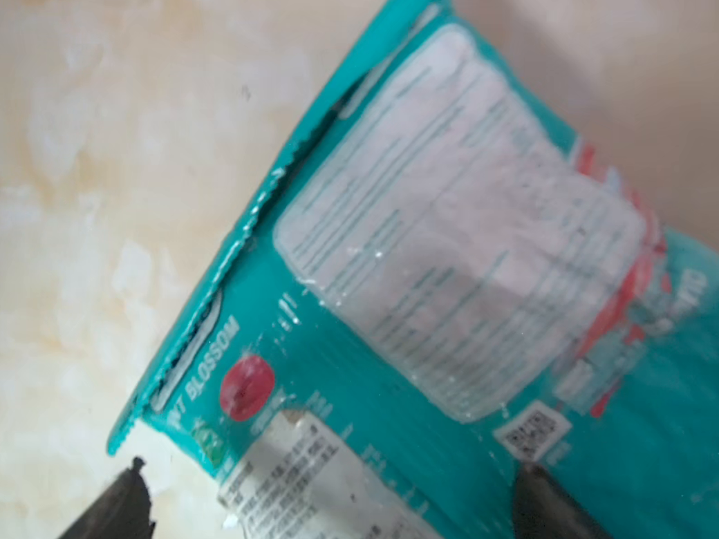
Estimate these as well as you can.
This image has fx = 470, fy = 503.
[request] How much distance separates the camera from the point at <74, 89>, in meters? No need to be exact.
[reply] It's roughly 0.14 meters from the lens.
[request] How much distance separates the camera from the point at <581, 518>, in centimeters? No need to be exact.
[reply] Depth: 8 centimeters.
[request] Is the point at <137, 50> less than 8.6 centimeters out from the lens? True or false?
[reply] false
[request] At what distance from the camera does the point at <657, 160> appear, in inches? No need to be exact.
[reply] Looks like 4 inches.
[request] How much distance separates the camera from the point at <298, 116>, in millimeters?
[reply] Depth: 127 millimeters.
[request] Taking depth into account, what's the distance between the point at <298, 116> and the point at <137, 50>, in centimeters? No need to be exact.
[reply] It's about 6 centimeters.
